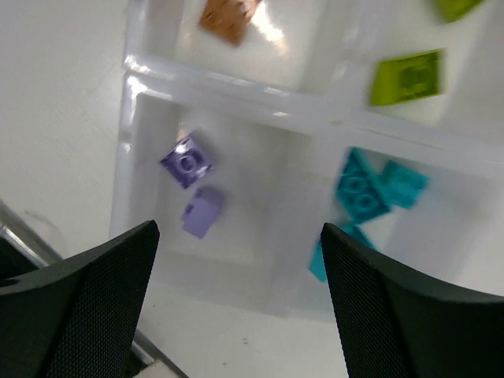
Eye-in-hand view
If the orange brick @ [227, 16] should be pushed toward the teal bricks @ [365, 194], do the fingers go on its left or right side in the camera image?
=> left
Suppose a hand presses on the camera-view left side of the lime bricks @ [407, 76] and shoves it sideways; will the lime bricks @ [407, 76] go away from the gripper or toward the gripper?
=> away from the gripper
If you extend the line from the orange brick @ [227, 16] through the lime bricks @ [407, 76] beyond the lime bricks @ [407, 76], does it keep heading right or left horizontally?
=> right
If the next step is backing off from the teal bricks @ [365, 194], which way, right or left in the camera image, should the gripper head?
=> left
